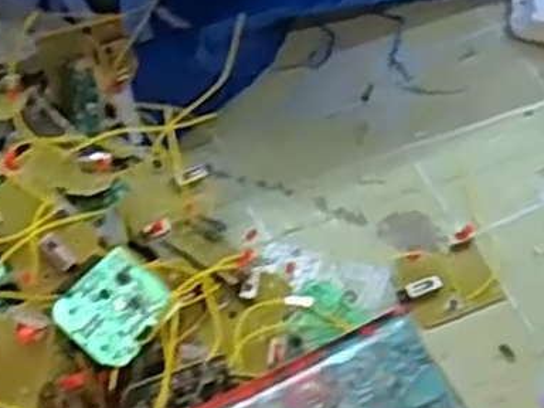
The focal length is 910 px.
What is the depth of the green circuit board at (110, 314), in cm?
34.1
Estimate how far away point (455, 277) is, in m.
0.391
